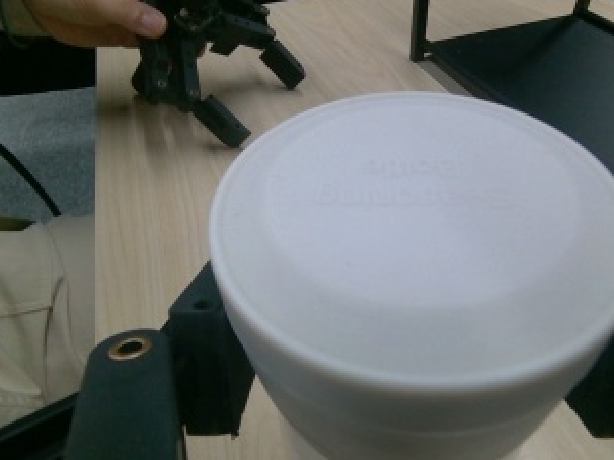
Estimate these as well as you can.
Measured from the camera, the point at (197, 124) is 37.8 centimetres away.
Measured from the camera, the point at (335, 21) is 52.8 centimetres away.
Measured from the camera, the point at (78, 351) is 31.1 centimetres away.
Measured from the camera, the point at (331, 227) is 6.4 centimetres away.
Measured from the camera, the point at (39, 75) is 131.1 centimetres away.
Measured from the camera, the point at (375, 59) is 44.5 centimetres away.
